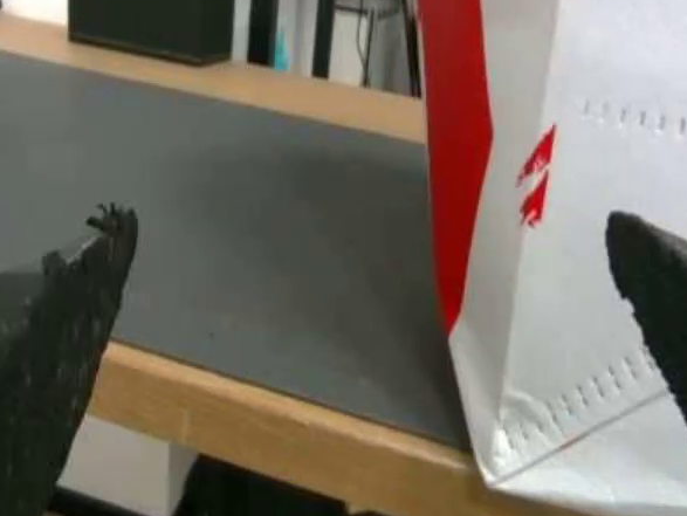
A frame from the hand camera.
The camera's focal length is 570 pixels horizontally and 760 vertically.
Query: Is the bag located at 679,100 at less than 8 centimetres from the camera?
Result: no
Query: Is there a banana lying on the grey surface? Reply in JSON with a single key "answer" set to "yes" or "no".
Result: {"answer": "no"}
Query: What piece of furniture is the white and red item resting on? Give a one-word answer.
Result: Table
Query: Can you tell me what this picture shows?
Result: A white and red paper bag stands at the edge of a wooden table with a dark grey top, seen between two black gripper fingers.
